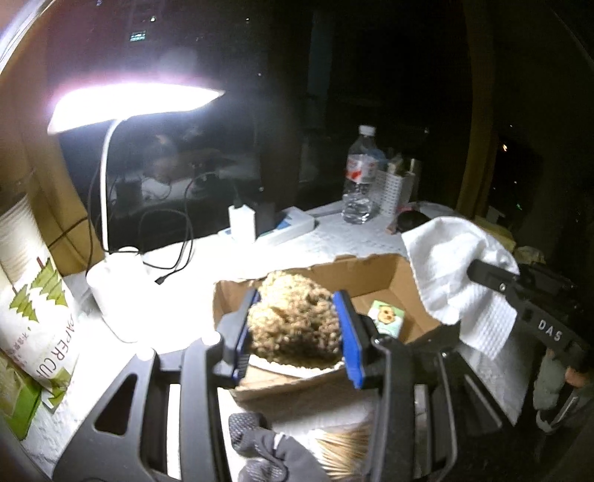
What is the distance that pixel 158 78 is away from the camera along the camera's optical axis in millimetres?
101

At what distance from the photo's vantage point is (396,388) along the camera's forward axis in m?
0.050

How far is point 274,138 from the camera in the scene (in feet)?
1.470

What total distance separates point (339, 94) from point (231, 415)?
65.4 cm

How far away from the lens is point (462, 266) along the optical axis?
0.147m

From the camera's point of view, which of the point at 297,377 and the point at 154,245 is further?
the point at 154,245

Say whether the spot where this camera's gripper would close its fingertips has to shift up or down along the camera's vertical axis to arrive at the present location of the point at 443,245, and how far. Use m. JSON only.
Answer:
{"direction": "up", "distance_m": 0.029}

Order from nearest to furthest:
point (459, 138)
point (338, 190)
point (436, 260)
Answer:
point (436, 260) < point (338, 190) < point (459, 138)

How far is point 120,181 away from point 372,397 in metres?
0.443

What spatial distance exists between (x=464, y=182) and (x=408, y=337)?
790mm

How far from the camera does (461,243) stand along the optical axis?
153 mm

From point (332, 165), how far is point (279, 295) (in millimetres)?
540

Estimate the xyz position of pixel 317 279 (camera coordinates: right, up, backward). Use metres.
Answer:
(0.028, -0.051, -0.283)

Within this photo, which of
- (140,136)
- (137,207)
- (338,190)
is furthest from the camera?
(338,190)

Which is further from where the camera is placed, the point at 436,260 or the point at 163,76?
the point at 436,260

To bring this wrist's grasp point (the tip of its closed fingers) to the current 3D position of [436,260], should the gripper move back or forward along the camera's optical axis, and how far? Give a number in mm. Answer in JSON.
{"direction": "forward", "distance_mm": 27}

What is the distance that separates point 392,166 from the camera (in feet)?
1.627

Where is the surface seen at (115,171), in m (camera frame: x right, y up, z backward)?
(-0.271, 0.101, -0.250)

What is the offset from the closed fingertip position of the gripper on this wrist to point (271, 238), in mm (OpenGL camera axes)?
(-44, 36, -278)

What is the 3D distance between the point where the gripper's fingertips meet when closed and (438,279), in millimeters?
114

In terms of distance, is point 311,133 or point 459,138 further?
point 459,138

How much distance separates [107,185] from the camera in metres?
0.250

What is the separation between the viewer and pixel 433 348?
0.798 feet

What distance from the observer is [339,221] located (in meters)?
0.526

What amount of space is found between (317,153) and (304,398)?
51.3 centimetres

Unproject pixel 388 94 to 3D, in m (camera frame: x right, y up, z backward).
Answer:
(0.307, 0.479, -0.595)

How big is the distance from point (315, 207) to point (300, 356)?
538 mm
